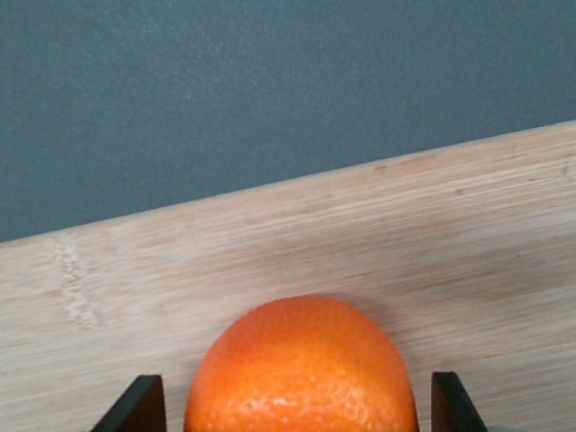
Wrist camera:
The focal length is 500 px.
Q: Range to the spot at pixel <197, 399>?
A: About 135mm
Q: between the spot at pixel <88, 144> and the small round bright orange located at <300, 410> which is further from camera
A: The spot at pixel <88, 144>
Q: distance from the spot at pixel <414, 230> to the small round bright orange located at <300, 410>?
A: About 72mm
